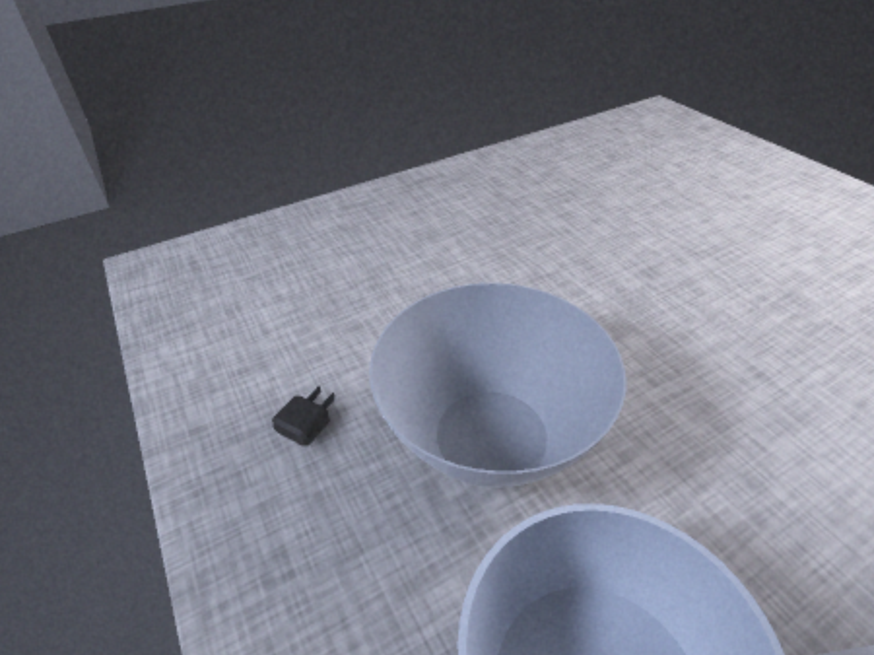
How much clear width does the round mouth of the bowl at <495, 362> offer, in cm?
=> About 14.6 cm.
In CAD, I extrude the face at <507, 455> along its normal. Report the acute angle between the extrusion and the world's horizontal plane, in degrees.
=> About 90 deg.
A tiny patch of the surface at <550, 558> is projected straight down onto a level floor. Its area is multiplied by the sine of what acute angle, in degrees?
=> About 17 deg.
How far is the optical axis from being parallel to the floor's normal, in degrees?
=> About 46 deg.
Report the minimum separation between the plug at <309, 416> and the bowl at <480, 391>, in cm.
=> About 5.9 cm.
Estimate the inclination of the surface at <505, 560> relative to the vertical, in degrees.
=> About 7 deg.
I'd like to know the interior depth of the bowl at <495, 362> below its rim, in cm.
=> About 7.0 cm.
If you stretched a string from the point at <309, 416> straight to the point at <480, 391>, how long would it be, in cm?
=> About 12.0 cm.
